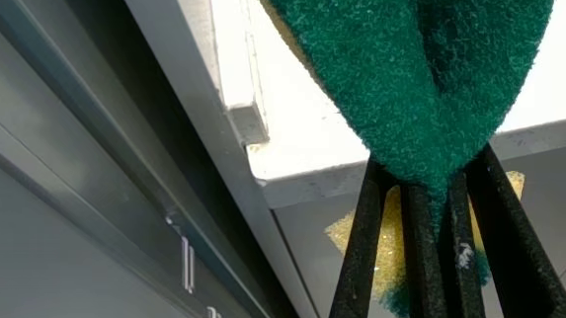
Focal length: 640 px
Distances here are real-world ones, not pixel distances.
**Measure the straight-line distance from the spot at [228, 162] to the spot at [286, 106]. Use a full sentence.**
The actual distance between the spot at [228, 162] and the spot at [286, 106] is close to 4.5 centimeters.

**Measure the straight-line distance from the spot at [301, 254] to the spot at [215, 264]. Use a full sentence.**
The actual distance between the spot at [301, 254] and the spot at [215, 264] is close to 8.1 centimeters.

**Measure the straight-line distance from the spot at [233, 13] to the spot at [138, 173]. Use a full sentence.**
The actual distance between the spot at [233, 13] and the spot at [138, 173] is close to 9.2 centimeters.

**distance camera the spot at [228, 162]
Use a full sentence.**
The spot at [228, 162] appears at a camera distance of 35.2 centimeters.

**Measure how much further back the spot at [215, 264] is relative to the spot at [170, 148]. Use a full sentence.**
Subtracting the depth of the spot at [170, 148] from that of the spot at [215, 264] gives 8.1 centimeters.

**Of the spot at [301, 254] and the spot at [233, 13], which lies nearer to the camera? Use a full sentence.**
Between the spot at [301, 254] and the spot at [233, 13], the one closer to the camera is the spot at [233, 13].

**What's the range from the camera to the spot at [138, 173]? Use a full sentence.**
From where the picture was taken, the spot at [138, 173] is about 32.1 centimeters away.

